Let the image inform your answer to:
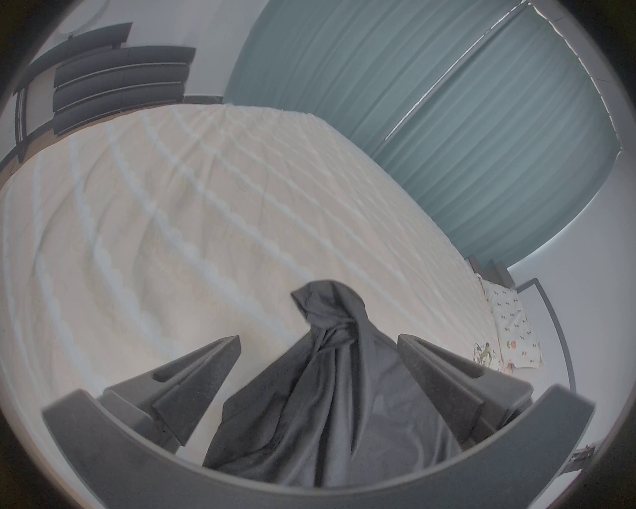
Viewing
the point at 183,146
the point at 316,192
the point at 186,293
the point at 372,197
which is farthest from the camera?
the point at 372,197

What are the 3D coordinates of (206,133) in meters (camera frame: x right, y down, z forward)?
(-0.227, -0.247, 0.269)

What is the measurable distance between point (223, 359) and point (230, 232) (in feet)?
0.508

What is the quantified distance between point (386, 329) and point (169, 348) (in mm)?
270

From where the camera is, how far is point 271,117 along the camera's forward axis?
1.599 ft

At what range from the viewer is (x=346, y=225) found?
339mm

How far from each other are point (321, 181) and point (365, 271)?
0.235 meters

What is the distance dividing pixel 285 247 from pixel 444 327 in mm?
426

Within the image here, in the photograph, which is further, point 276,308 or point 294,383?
point 276,308

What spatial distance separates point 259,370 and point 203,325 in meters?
0.064

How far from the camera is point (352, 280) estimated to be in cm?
26.0

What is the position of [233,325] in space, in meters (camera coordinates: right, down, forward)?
(-0.078, 0.065, 0.143)

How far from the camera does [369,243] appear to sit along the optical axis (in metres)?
0.347

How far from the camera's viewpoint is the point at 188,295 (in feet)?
0.436

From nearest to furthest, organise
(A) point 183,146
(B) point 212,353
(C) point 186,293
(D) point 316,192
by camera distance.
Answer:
(B) point 212,353
(C) point 186,293
(A) point 183,146
(D) point 316,192

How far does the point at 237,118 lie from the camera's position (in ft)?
1.200

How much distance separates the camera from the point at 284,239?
0.764ft

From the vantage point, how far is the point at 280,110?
57.8 cm

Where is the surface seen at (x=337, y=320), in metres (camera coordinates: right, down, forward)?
(0.022, 0.076, 0.188)

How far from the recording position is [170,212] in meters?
0.160

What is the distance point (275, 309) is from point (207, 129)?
0.390m

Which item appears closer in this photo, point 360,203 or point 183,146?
point 183,146

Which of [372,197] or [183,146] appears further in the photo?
[372,197]
